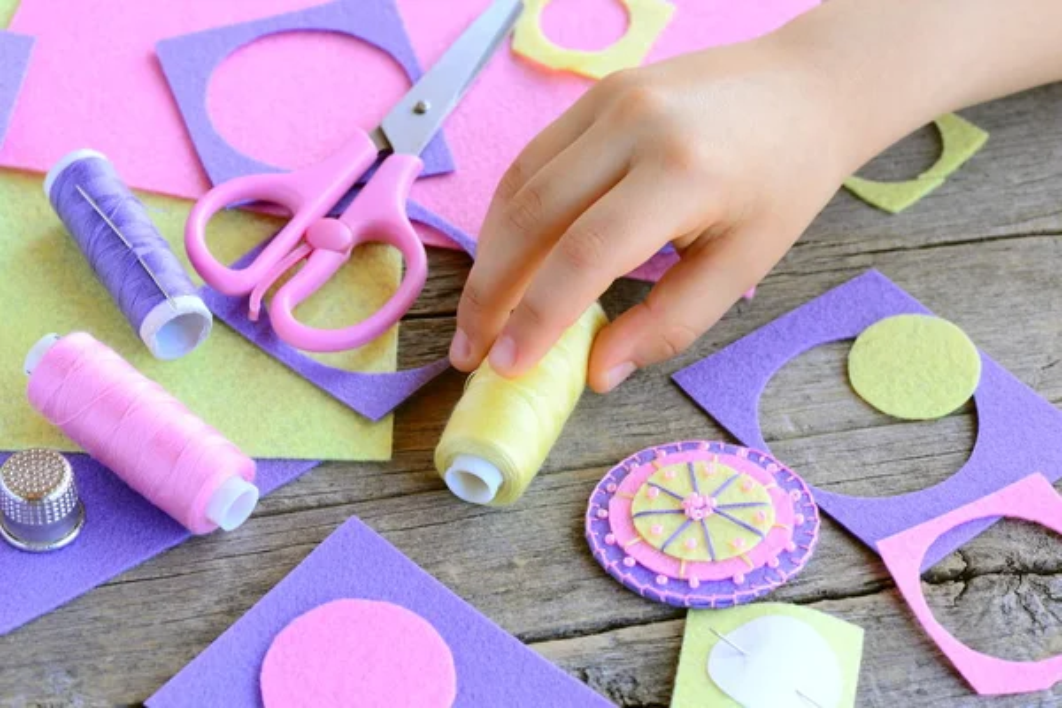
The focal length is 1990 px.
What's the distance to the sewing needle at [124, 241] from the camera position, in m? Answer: 0.452 m
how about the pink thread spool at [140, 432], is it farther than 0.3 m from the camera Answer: yes
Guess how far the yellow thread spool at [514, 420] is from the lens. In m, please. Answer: 0.422 m
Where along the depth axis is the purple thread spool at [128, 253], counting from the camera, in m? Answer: 0.449 m
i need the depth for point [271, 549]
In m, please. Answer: 0.421 m
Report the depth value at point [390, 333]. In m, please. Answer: 0.461 m
